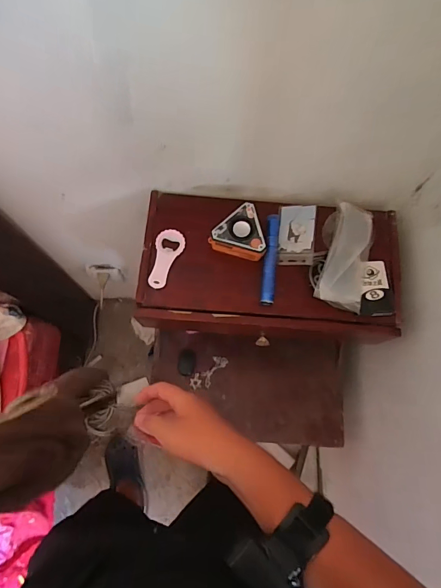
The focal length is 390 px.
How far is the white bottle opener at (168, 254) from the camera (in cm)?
62.3
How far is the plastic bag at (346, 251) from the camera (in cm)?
60.8
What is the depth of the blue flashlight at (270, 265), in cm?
62.1
